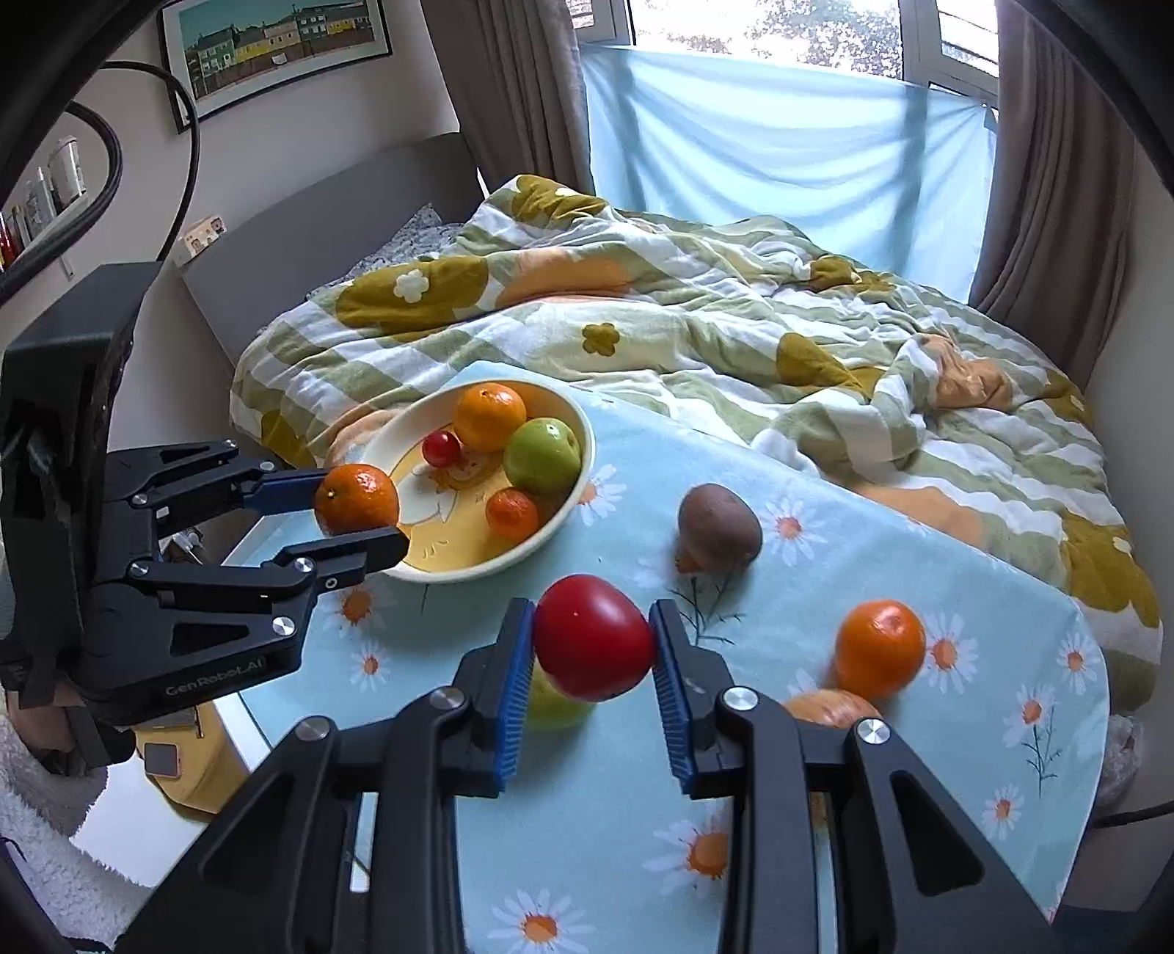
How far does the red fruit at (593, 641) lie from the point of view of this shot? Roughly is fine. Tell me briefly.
Approximately 10 cm.

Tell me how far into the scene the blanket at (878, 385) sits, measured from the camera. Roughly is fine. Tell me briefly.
55 cm or so.

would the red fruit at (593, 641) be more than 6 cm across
no

